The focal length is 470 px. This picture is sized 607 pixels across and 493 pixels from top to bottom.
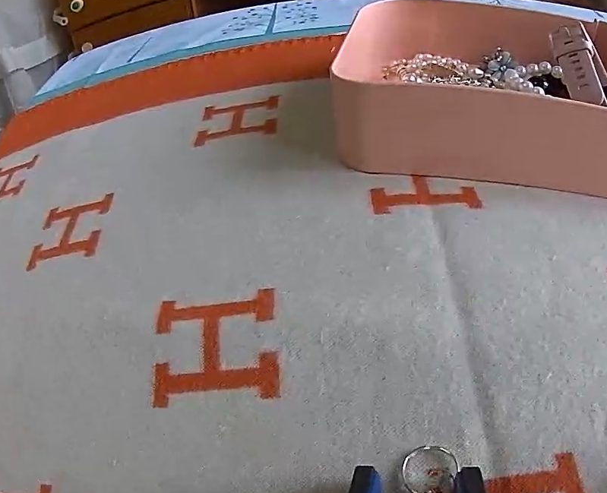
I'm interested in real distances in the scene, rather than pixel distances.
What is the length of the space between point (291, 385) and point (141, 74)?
1.000ft

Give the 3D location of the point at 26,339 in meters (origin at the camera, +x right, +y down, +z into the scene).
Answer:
(-0.124, 0.031, 0.177)

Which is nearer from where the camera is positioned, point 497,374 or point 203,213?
point 497,374

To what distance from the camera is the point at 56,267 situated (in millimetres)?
203

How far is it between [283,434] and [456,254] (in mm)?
90

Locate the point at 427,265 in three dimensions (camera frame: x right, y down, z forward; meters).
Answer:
(0.044, 0.006, 0.165)

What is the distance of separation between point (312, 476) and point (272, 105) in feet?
0.676

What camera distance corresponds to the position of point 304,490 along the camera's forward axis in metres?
0.117

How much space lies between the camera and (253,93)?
0.278 m

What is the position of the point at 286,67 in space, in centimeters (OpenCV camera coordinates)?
(-1.6, -12.0, 29.8)

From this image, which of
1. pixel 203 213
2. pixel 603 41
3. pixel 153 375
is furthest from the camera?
pixel 603 41

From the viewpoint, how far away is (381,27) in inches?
10.27

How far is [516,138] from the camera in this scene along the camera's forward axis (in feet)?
0.573

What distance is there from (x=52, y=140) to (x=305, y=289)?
25.1 cm

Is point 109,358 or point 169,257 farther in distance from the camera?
point 169,257

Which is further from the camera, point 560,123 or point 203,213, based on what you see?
point 203,213

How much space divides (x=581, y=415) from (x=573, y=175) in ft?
0.359

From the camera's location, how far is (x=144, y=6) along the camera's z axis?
982 mm

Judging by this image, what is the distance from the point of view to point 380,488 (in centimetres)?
10.5

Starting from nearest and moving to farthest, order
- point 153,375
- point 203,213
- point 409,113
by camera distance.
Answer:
1. point 153,375
2. point 409,113
3. point 203,213

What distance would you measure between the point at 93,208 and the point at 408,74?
18.8 cm

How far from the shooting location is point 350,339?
0.148 metres

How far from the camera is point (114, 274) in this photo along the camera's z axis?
0.191 meters
